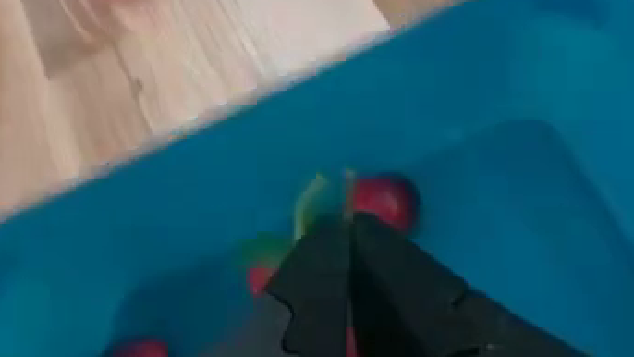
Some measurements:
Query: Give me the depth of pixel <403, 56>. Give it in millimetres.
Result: The depth is 155 millimetres.
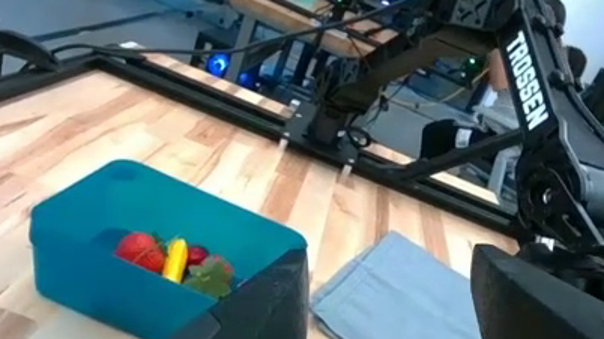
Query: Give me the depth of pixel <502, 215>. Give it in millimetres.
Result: The depth is 812 millimetres.
